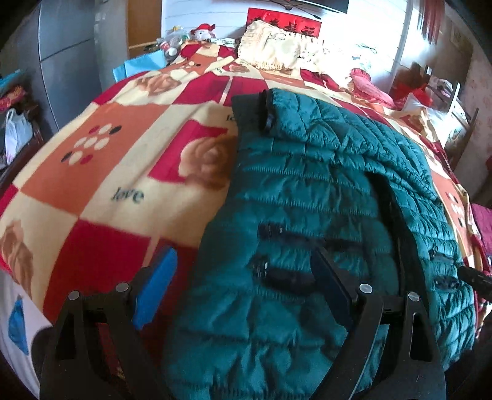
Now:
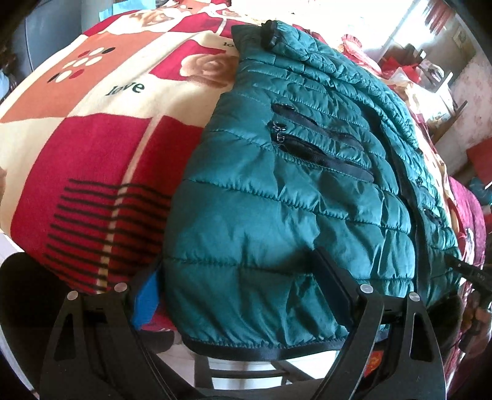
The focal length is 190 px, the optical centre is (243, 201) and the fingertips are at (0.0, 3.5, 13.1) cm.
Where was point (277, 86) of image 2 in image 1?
[271, 191]
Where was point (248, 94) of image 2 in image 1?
[234, 220]
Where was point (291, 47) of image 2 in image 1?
[288, 129]
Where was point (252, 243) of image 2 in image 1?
[220, 375]
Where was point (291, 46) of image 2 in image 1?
[287, 127]
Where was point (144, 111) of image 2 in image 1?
[144, 228]
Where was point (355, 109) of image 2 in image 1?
[362, 188]
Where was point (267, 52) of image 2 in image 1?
[264, 136]
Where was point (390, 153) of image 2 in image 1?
[396, 240]
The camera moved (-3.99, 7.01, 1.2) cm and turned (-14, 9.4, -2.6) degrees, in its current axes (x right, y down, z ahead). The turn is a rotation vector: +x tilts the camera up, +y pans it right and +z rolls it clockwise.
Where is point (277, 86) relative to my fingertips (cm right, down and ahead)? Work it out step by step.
Same point in image 1: (271, 191)
Lens distortion: too large to triangulate
Depth: about 18.4 cm
Right of the camera: about 3.9 cm
Down from the camera: about -13.0 cm
Offset = (right, down, depth) - fingertips = (3.9, -13.0, 18.4) - (0.0, 3.5, 13.1) = (3.9, -16.5, 5.3) cm
Would closing now pinch that exact spot? no
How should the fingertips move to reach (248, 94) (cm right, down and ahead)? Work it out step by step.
Same point in image 1: (234, 220)
Lens distortion: too large to triangulate
Depth: about 15.0 cm
Right of the camera: about 0.5 cm
Down from the camera: about -9.4 cm
Offset = (right, down, depth) - fingertips = (0.5, -9.4, 15.0) - (0.0, 3.5, 13.1) = (0.5, -12.9, 1.9) cm
Would closing now pinch that exact spot? no
